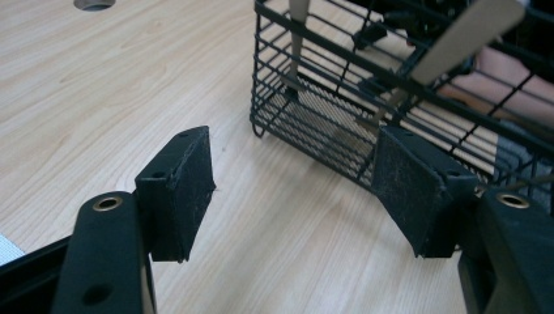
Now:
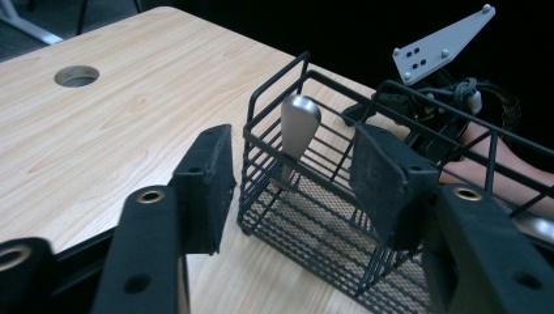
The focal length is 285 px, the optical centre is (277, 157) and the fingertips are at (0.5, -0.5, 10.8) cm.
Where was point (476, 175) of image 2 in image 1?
[483, 88]
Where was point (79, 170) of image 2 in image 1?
[104, 81]
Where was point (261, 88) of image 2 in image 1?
out of view
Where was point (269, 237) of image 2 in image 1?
[282, 135]
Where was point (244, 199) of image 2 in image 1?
[257, 101]
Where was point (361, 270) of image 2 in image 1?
[368, 163]
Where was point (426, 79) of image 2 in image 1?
out of view
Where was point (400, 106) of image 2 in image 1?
[411, 23]
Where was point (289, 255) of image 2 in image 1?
[301, 149]
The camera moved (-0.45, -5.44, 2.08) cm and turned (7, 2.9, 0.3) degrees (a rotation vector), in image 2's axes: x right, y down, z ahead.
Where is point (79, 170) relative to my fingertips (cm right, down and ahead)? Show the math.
Same point in image 1: (104, 81)
Lens distortion: small
Corrected for the turn = (104, 81) rotated by (-7, -2.9, -0.3) degrees = (88, 116)
Shift in y = 116 - 170 = -54 px
Pixels from centre = 116 - 157 = -41 px
Depth = (focal length * move down - pixels from centre * move ahead) / shift = (285 * (-5.44) - (-41) * 2.08) / (-54) = (-1550.4 - (-85.28)) / (-54) = -1465.12 / (-54) = 27.1 cm
Right of the camera ~ -19.1 cm
Down from the camera ~ 1.3 cm
Offset = (right, down, depth) - fingertips = (-19.1, 1.3, 27.1) - (0.5, -0.5, 10.8) = (-19.6, 1.8, 16.3) cm
Would the fingertips close on that exact spot? no
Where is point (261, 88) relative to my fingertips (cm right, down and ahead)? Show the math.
Same point in image 1: out of view, so can't triangulate
Depth by eye ~ 15.0 cm
Right of the camera = (x - centre x) * depth / focal length = (261 - 277) * 15.0 / 285 = -0.8 cm
Down from the camera = (y - centre y) * depth / focal length = (88 - 157) * 15.0 / 285 = -3.6 cm
Offset = (right, down, depth) - fingertips = (-0.8, -3.6, 15.0) - (0.5, -0.5, 10.8) = (-1.3, -3.1, 4.2) cm
Would the fingertips close on that exact spot? no
